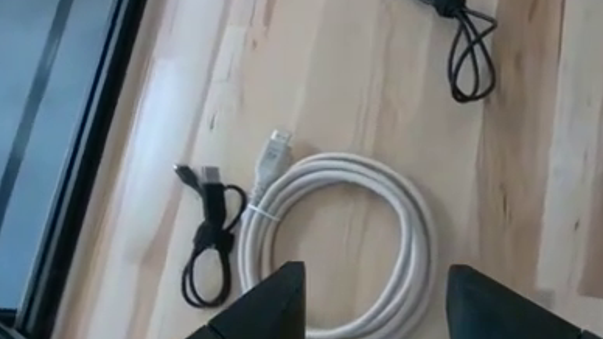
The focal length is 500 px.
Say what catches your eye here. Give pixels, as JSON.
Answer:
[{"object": "white coiled cable", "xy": [345, 251]}, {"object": "black cable", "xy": [205, 227]}]

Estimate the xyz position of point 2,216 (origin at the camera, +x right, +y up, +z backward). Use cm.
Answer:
(-106.6, -17.2, -184.7)

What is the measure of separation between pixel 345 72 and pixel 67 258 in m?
0.28

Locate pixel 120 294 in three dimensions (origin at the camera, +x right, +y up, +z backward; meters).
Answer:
(-0.145, -0.101, -0.406)

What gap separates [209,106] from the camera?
0.43 meters

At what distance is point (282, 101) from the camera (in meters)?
0.40

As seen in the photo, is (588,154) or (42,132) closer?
(588,154)

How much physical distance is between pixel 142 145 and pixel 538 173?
1.042 ft

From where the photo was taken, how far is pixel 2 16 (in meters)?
2.22

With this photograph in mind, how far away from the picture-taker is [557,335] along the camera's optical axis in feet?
0.22

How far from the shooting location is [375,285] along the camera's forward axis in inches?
12.83

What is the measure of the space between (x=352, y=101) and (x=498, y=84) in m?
0.10

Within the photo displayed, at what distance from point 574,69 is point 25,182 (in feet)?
6.32

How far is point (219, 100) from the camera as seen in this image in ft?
1.40

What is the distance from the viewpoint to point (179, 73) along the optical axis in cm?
45.4

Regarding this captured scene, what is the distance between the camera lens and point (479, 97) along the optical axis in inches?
12.94

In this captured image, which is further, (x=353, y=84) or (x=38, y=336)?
(x=38, y=336)

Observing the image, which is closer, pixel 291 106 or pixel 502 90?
pixel 502 90
